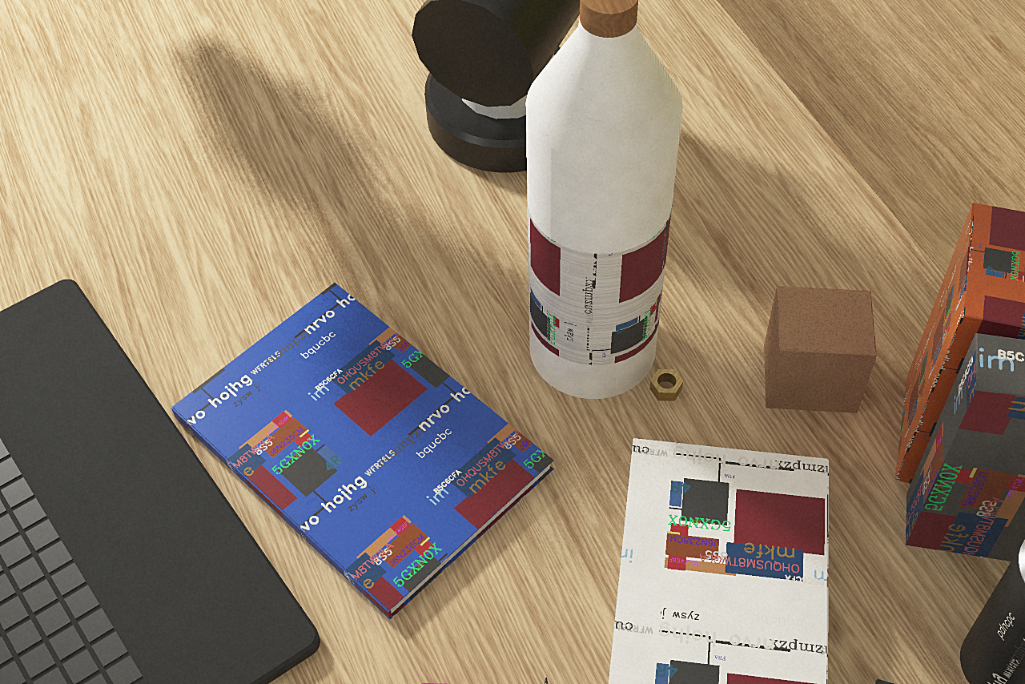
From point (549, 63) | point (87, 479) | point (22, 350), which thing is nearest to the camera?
point (549, 63)

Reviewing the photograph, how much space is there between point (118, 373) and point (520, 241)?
0.301 m

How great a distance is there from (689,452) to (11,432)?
44.7 centimetres

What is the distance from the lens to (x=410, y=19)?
1162mm

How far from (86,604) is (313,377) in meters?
0.208

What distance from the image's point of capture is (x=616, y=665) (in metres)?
0.790

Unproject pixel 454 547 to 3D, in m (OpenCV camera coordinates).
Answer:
(-0.036, 0.128, 0.857)

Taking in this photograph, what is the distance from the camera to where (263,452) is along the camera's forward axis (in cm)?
90.1

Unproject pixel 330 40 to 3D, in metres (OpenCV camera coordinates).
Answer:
(-0.152, -0.252, 1.149)

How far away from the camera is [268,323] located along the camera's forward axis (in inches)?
38.46

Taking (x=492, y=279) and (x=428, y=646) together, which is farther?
(x=492, y=279)

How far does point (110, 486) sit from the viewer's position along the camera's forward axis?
34.95 inches

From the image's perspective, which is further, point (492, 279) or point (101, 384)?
point (492, 279)

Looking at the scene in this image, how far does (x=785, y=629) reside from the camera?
80.1 centimetres

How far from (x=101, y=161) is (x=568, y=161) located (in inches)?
18.79

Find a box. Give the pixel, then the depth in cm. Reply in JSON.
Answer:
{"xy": [961, 314], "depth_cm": 75.1}

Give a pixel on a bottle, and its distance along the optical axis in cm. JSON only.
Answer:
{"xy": [599, 203], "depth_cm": 77.3}

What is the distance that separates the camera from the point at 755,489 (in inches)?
33.69

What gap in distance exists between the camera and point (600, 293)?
840 mm
